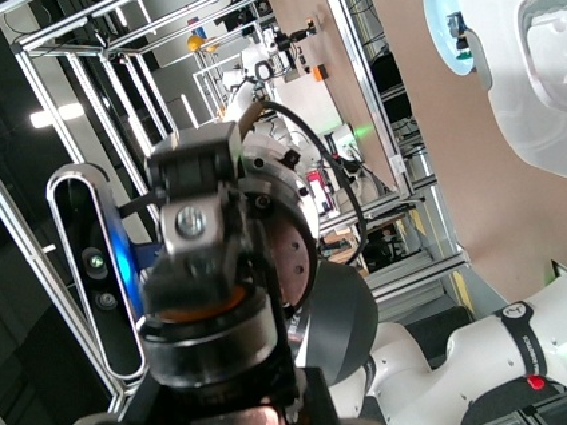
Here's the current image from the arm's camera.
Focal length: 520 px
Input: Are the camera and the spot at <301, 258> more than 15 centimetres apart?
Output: Yes
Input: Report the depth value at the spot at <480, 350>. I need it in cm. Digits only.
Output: 84.5
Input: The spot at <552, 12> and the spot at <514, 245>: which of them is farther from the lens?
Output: spot at <514, 245>
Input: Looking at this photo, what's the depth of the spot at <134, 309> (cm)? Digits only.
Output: 24.6
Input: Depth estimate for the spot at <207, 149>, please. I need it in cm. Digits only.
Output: 14.8
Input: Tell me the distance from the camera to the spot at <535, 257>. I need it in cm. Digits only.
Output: 102.3
